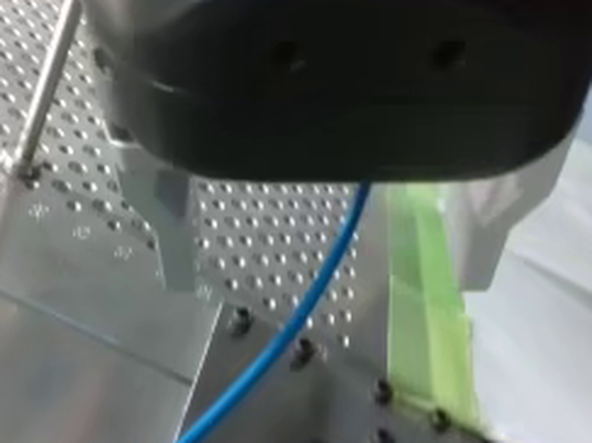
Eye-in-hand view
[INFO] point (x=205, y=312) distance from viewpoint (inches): 12.5
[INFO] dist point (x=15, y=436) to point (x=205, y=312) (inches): 4.2
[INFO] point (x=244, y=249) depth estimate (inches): 14.6
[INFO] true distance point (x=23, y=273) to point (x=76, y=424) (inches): 2.8
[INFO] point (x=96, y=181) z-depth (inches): 14.0
